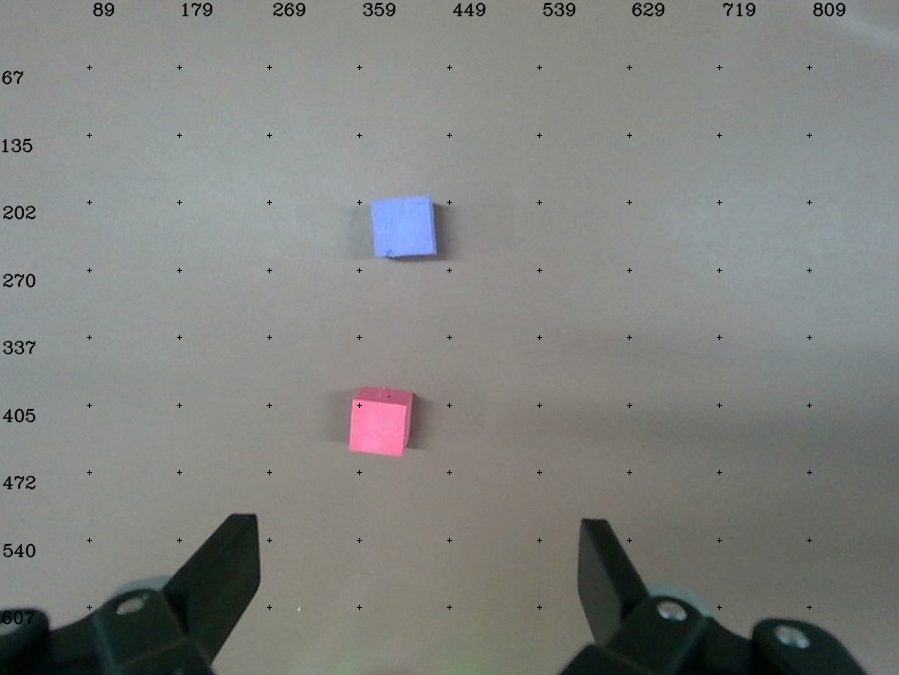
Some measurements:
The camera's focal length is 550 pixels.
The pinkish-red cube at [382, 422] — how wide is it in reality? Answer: 2.6 inches
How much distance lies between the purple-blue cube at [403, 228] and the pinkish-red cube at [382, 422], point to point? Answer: 8.3 inches
